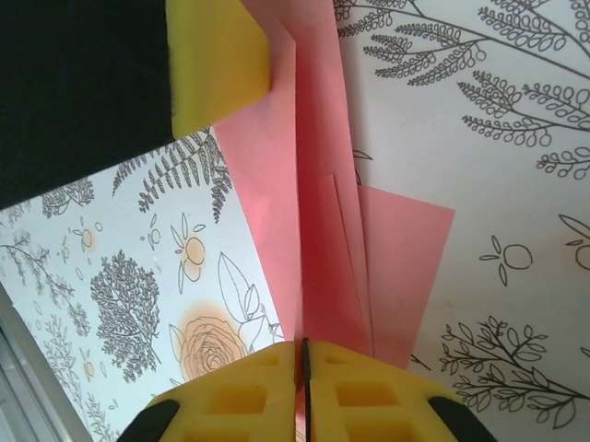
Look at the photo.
As for the paper at (323, 229) and pixel (41, 157), the farther away is the paper at (323, 229).
The estimated depth of pixel (556, 408) from the camera is 78mm.
Pixel (455, 370) lies at roughly 89mm from the camera.
From the camera's viewpoint, the closer of pixel (82, 422) and pixel (348, 42) is pixel (348, 42).
From pixel (473, 424) to pixel (82, 422) it is 228mm.
